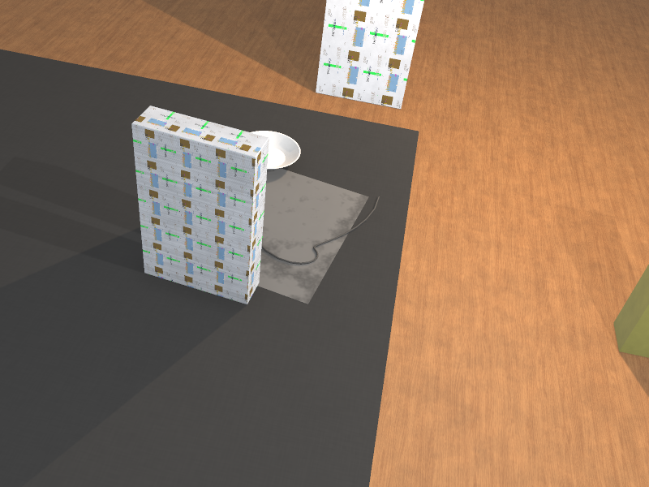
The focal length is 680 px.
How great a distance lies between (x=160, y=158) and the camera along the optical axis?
3.328 ft

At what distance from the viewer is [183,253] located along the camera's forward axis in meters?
1.13

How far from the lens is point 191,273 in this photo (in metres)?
1.16

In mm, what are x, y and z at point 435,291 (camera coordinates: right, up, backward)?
(365, -159, -2232)

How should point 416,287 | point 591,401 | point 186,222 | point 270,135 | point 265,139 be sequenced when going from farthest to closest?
point 416,287 → point 591,401 → point 270,135 → point 186,222 → point 265,139

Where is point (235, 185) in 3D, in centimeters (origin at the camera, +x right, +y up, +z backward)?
(-13.2, 8.6, -100.4)

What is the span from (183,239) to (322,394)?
0.34 meters

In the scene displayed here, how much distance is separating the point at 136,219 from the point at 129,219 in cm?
1.3

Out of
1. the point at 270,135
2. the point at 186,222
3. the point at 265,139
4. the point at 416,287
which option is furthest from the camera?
the point at 416,287

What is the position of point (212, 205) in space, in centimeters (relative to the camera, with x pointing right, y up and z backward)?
(-17.3, 5.8, -104.3)

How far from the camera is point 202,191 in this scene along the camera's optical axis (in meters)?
1.03

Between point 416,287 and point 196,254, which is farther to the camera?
point 416,287

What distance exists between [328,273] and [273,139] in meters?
0.42

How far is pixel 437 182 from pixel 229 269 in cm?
171.2

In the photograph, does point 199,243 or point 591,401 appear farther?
point 591,401

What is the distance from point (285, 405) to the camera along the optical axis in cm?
102.3

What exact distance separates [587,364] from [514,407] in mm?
321

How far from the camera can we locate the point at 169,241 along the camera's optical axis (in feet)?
3.68

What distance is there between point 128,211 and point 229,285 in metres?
0.30

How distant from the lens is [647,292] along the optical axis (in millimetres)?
2003

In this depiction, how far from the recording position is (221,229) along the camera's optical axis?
1069 millimetres

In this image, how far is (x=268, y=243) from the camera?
1.29 meters
